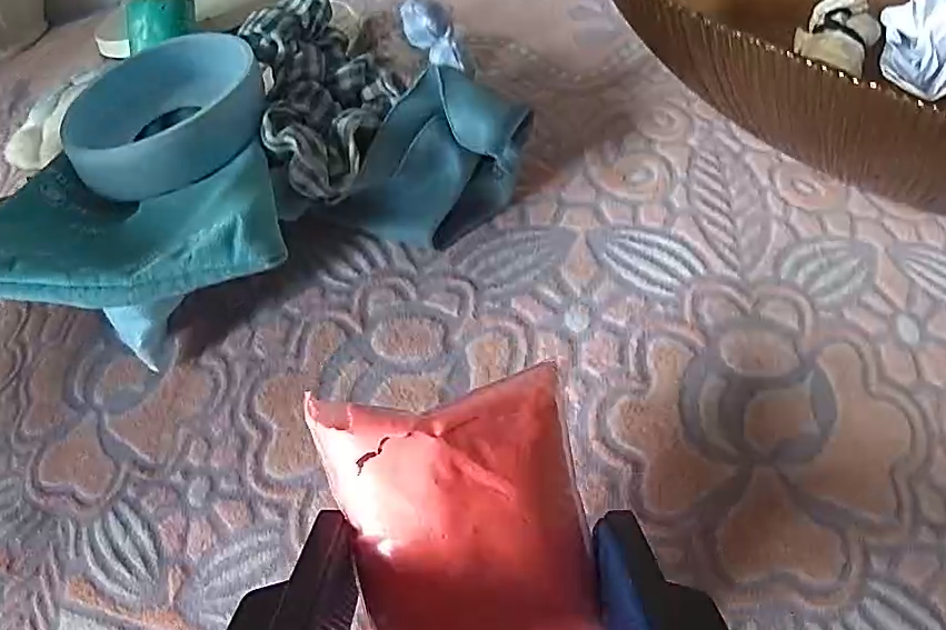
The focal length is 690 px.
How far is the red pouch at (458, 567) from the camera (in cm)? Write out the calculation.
True span ~ 3.8 cm
Edge pixels: (360, 585), (585, 545)
Span in pixels = sqrt((585 - 360)**2 + (585 - 545)**2) = 229 px
Depth = focal length * true span / span in pixels = 690 * 3.8 / 229 = 11.4 cm
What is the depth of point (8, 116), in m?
0.362
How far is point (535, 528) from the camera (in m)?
0.110
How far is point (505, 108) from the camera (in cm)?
19.5
